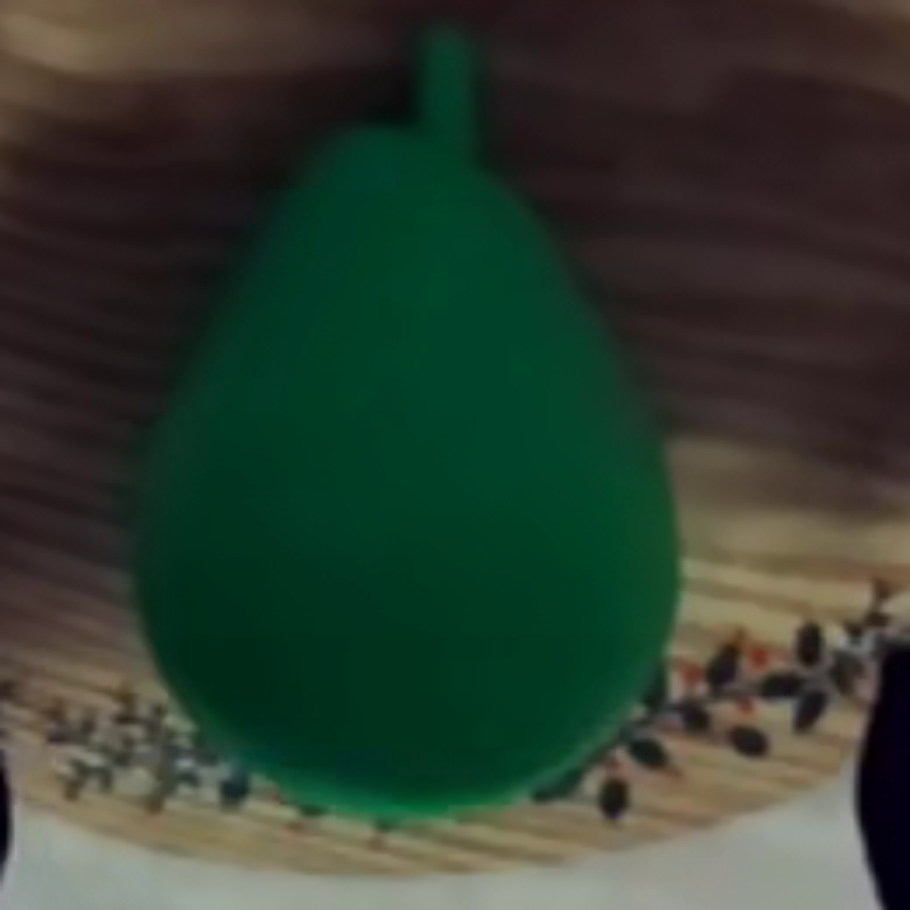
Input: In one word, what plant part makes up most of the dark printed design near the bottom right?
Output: Leaves
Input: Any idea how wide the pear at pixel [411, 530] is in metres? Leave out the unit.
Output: 0.059
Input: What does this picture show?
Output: A green pear with a short stem lies on a brown and tan surface with a decorated border, with dark gripper tips at the lower edges of the view.
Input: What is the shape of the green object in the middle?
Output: Wide and rounded at the bottom, narrower at the top
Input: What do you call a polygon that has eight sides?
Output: A polygon with eight sides is called an octagon.
